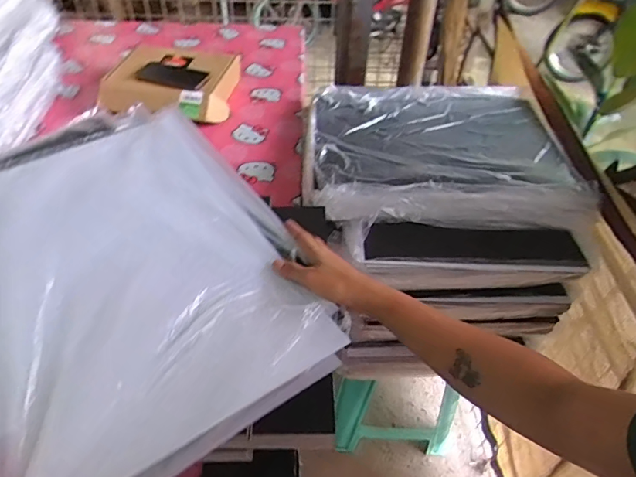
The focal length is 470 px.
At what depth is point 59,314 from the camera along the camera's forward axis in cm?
51.9

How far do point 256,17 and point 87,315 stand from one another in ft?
4.70

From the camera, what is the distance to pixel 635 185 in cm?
90.6

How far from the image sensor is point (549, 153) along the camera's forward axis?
3.320 feet

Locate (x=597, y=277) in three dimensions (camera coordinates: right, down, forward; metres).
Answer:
(0.531, 0.073, 0.896)

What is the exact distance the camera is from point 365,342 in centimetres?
97.0

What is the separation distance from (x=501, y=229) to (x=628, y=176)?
0.28 meters

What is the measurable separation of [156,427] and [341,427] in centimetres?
110.9

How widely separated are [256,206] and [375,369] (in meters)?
0.50

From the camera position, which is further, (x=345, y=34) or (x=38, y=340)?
(x=345, y=34)

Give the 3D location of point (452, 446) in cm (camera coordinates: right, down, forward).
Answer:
(43.0, 66.4, 150.7)

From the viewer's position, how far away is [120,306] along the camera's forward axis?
1.735 ft

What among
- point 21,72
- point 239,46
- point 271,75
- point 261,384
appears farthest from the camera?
point 239,46

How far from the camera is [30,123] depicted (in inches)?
40.61

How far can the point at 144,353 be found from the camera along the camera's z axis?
489 millimetres

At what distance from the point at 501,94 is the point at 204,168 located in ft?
2.80

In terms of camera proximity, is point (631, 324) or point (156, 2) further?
point (156, 2)

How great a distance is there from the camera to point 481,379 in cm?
47.4

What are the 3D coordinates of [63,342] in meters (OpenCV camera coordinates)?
(-0.268, 0.109, 0.492)

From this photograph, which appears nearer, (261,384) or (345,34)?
(261,384)

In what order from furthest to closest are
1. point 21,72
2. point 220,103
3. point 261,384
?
point 220,103, point 21,72, point 261,384

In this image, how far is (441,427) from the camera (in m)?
1.49

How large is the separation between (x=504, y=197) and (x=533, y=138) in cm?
29.8
